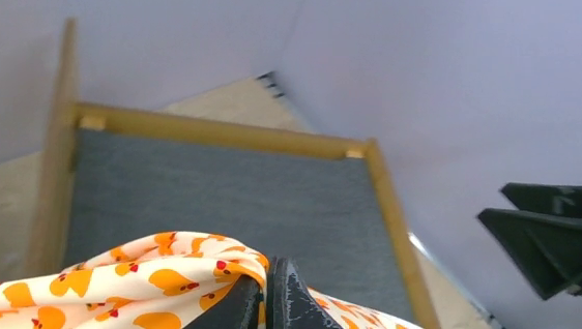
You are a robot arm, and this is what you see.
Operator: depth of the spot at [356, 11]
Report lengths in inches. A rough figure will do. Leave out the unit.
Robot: 32
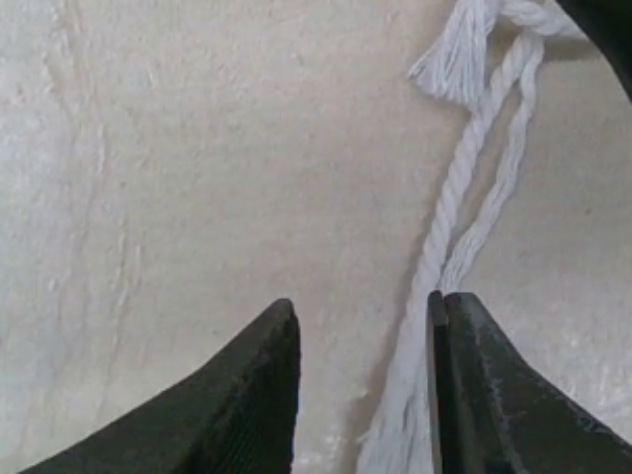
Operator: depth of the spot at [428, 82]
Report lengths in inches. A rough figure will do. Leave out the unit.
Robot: 8
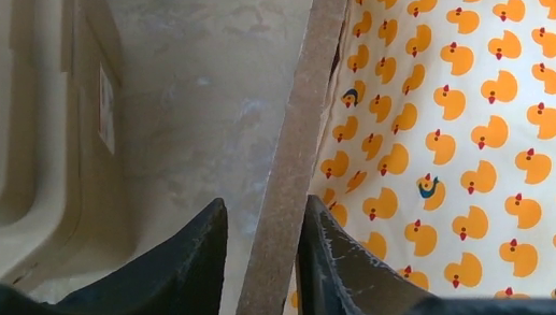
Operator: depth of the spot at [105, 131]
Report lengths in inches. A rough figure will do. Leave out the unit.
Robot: 12
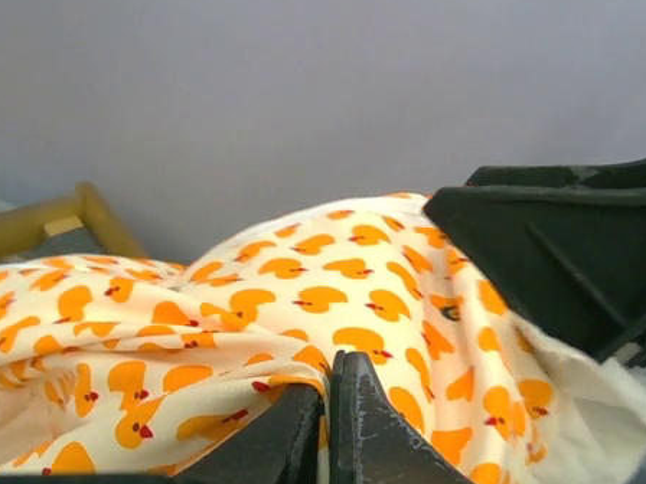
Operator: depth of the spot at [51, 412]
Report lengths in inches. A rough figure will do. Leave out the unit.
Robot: 7
